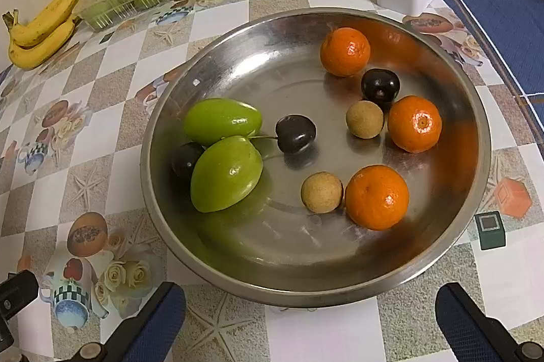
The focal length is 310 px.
The mandarin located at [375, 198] vs the metal bowl located at [263, 249]: which is smaller in real life?
a. the mandarin b. the metal bowl
a
The metal bowl located at [263, 249] doesn't move. Which way, right or left, does the mandarin need to travel in the image to reach it?
a. left b. right
a
